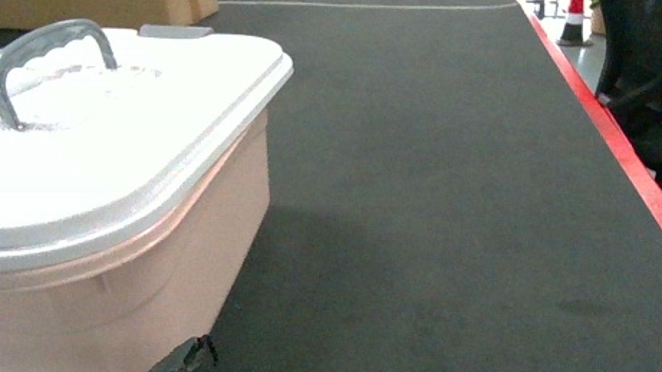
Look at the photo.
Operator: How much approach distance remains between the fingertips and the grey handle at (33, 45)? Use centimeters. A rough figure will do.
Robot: ~28 cm.
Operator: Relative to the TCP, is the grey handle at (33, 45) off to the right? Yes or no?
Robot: No.
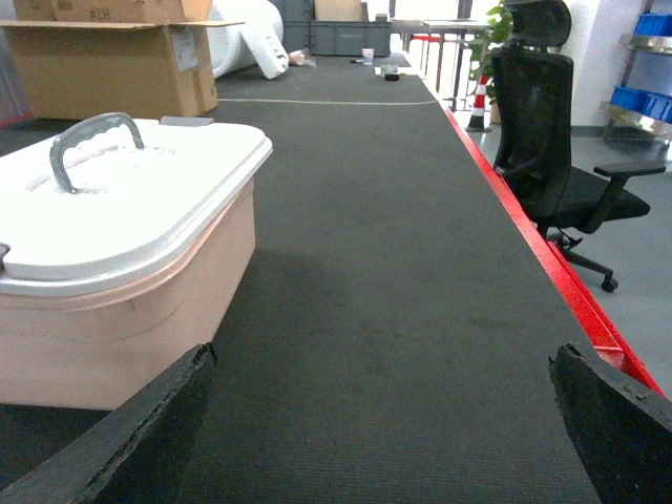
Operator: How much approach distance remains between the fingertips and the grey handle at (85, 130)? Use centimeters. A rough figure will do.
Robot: ~28 cm.
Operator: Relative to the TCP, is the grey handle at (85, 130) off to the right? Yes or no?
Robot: No.
